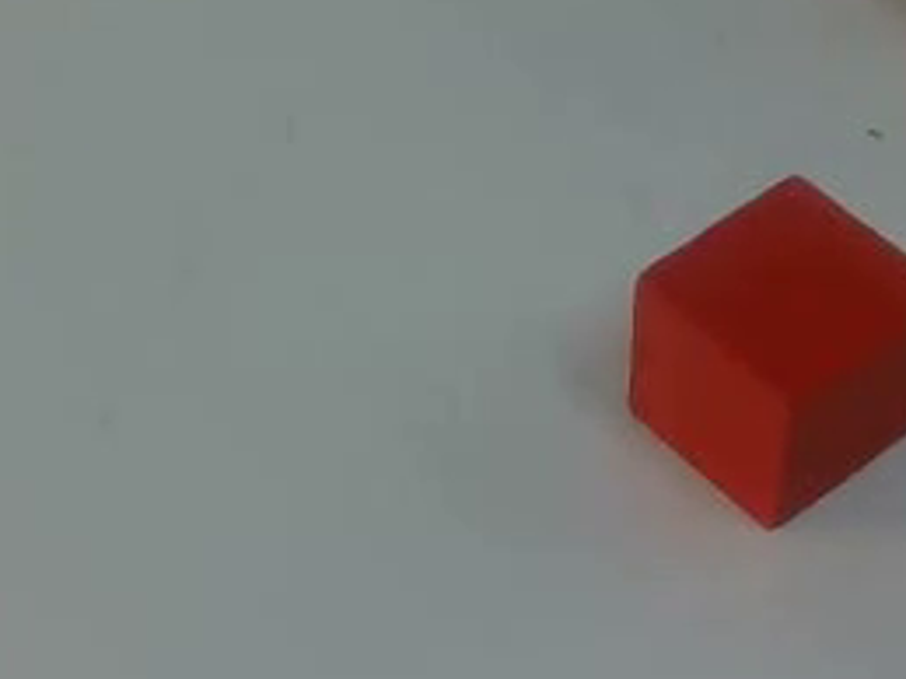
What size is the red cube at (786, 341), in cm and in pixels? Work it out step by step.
Actual span ≈ 6.6 cm
Edge pixels: (687, 461), (877, 232)
Span in the image = √((877 - 687)² + (461 - 232)²) = 298 px
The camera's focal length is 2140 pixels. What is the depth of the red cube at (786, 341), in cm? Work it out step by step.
Depth = focal length × actual span / span in the image = 2140 × 6.6 / 298 = 47.4 cm
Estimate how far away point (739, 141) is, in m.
0.558
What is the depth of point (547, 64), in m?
0.581
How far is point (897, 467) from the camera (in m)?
0.487
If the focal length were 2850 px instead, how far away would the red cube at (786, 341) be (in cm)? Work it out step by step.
Depth = focal length × actual span / span in the image = 2850 × 6.6 / 298 = 63.1 cm
